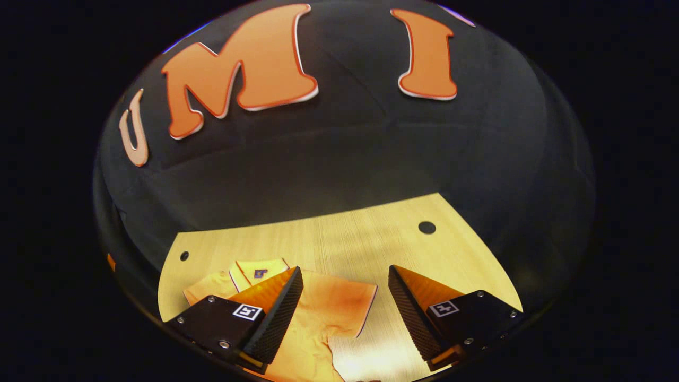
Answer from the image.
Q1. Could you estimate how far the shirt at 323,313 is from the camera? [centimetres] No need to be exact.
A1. 28 centimetres

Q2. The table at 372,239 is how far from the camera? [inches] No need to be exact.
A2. 17 inches

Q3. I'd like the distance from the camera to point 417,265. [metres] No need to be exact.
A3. 0.35 metres

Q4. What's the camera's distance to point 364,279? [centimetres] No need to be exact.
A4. 34 centimetres

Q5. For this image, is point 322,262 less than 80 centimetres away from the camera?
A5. yes

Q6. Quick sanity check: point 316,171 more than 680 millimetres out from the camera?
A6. no

